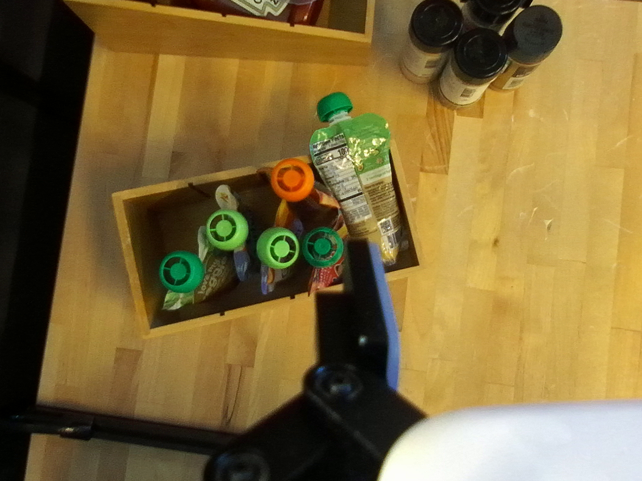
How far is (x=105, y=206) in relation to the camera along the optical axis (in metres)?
0.649

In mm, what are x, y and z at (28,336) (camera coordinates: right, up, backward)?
(-428, -141, -922)

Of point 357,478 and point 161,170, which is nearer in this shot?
point 357,478

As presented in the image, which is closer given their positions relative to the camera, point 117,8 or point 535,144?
point 117,8

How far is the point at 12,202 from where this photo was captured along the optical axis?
0.841 meters

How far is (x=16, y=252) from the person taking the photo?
86.9cm

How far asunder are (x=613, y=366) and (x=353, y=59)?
1.277 ft

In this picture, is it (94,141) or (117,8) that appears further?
(94,141)

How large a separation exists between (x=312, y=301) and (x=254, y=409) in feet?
0.396

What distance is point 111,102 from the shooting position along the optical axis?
2.153ft

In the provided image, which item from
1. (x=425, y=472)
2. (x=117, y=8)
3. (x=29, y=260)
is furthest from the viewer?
(x=29, y=260)

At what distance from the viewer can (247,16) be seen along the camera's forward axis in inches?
23.77

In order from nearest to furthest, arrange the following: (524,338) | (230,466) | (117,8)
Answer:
(230,466)
(117,8)
(524,338)

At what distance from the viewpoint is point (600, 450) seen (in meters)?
0.077

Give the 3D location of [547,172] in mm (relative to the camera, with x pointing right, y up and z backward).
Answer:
(224, 68, -644)

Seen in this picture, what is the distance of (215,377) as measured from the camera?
0.636 m

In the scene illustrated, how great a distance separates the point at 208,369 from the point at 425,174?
291 mm

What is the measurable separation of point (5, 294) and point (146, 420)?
0.356m

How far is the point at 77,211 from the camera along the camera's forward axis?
64.9 centimetres

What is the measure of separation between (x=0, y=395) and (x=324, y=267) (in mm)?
562

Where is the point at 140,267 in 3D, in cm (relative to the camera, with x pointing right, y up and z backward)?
(-16.5, -2.4, -57.7)

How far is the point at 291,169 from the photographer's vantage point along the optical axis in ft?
1.913

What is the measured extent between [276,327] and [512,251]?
243 millimetres
